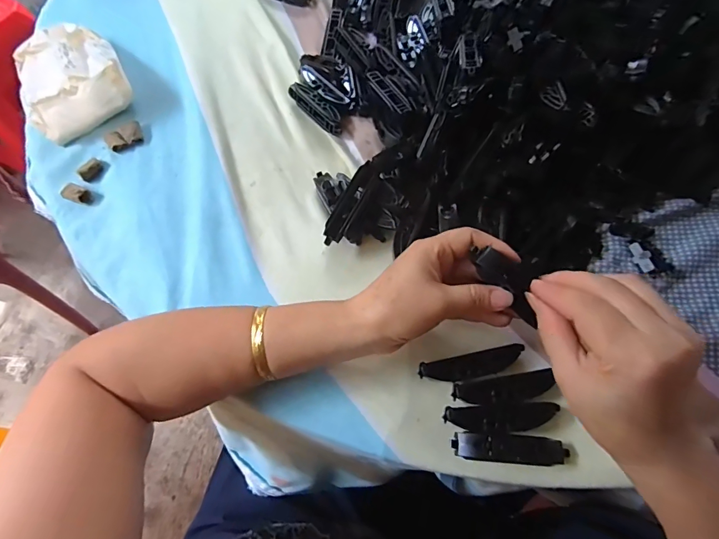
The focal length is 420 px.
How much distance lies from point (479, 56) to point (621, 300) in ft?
0.880

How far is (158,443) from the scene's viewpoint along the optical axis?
110.0 cm

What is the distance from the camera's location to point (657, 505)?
0.776ft

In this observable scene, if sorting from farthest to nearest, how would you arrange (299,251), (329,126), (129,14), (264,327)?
(129,14) > (329,126) > (299,251) > (264,327)

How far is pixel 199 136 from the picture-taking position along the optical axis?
0.438m

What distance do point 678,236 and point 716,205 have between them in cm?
5.1

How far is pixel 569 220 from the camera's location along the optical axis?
34.8 centimetres

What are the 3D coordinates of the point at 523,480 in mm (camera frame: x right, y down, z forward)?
(114, 146, 288)

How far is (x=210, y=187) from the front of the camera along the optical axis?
1.344 feet

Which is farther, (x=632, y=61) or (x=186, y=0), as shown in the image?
(x=186, y=0)

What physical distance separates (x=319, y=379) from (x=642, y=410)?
0.691 ft

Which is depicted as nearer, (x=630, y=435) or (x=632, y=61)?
(x=630, y=435)

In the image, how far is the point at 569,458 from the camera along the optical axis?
0.298 meters

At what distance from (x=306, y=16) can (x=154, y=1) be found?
0.213m

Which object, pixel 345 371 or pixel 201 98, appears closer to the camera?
pixel 345 371

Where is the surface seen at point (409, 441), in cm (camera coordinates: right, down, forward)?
(3.7, 12.7, 30.6)

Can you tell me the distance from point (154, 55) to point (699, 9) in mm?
560

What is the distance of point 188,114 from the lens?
45.4 centimetres

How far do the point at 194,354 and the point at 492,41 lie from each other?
0.376m

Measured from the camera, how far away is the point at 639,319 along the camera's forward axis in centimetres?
21.4

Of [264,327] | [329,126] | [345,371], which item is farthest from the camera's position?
[329,126]

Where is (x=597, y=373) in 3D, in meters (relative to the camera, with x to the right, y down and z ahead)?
(0.128, 0.056, 0.223)

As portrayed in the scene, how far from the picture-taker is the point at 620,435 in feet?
0.736
